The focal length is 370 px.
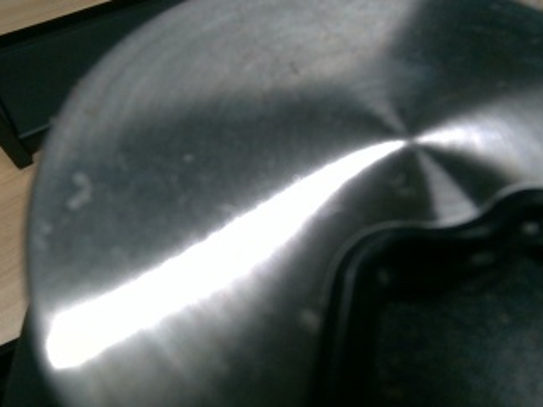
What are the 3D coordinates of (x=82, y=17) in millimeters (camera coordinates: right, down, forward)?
(-186, -183, 354)

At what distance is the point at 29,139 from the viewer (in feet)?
0.882

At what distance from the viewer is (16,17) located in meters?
0.361

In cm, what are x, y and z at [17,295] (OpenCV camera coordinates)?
(-15.3, 5.6, 21.6)

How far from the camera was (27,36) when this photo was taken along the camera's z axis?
0.331 metres

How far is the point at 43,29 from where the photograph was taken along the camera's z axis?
0.337 metres

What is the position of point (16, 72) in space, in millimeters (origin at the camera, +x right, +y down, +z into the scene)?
(-218, -112, 306)

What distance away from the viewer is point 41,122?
27.6 cm

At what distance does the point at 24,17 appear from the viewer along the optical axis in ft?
1.190

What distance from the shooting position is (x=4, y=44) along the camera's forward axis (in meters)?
0.322

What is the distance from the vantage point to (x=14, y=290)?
0.715 ft

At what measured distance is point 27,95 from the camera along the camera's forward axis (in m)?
0.291
